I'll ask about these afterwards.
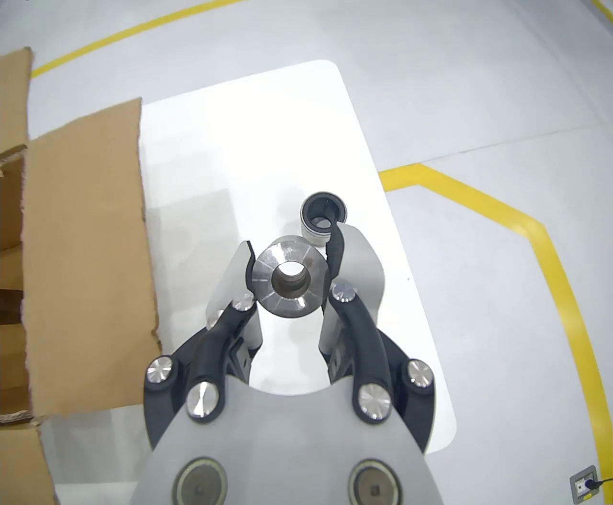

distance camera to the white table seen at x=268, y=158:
34.7 centimeters
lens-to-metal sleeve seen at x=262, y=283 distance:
10.3 centimeters
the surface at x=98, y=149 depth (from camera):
17.0 centimeters
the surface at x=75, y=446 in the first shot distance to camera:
27.7 centimeters
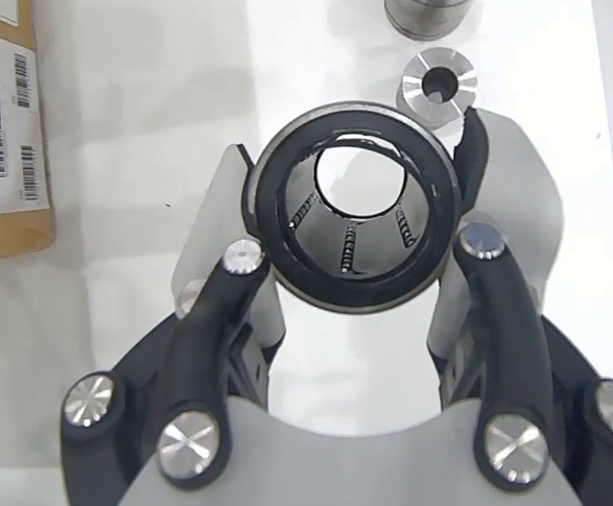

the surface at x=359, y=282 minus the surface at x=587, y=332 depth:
-14.8 centimeters
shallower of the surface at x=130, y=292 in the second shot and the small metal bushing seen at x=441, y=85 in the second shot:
the small metal bushing seen at x=441, y=85 in the second shot
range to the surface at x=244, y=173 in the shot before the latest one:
34.6 centimeters
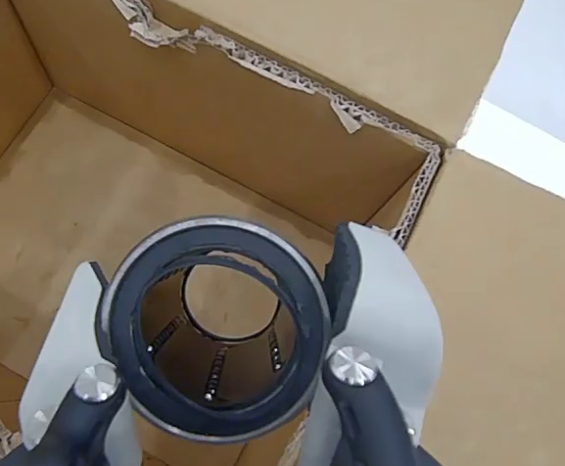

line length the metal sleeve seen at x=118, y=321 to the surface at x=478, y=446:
17.1 centimeters
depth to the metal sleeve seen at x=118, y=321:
9.4 centimeters
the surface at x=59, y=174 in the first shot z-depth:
17.2 centimeters
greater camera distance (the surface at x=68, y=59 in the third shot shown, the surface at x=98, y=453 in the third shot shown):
the surface at x=68, y=59 in the third shot shown
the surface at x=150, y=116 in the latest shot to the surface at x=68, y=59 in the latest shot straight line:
7.3 centimeters
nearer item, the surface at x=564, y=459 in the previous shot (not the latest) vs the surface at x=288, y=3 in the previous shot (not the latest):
the surface at x=564, y=459 in the previous shot (not the latest)
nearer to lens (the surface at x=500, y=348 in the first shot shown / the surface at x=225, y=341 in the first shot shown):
the surface at x=225, y=341 in the first shot shown
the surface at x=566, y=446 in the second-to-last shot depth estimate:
7.3 centimeters
